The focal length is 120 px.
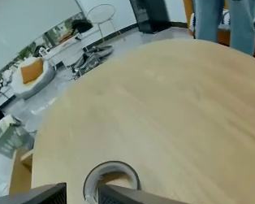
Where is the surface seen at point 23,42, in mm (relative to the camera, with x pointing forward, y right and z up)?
(1860, -1964, 1354)

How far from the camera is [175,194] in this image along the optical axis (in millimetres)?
99

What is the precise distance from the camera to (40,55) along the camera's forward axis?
2042 millimetres

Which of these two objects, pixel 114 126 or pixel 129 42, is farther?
pixel 129 42

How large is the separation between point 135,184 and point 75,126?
5.66 inches

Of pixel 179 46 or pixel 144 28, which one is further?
pixel 144 28

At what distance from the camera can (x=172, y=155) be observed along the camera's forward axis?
0.130m

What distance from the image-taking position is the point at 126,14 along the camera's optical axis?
2.514 m

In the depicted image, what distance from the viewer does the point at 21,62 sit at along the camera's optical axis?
6.491 feet

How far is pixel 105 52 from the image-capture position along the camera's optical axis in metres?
1.729

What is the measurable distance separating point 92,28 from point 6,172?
2.733m

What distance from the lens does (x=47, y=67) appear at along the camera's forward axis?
1.824 m

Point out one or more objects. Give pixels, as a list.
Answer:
- ring (111,179)

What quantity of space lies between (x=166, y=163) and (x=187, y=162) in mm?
22

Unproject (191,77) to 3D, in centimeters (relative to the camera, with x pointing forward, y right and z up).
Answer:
(22.4, 11.2, 4.4)

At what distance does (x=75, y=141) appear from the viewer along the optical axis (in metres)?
0.171

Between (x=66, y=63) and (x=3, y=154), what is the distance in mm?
1811

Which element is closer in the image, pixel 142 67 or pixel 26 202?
pixel 26 202
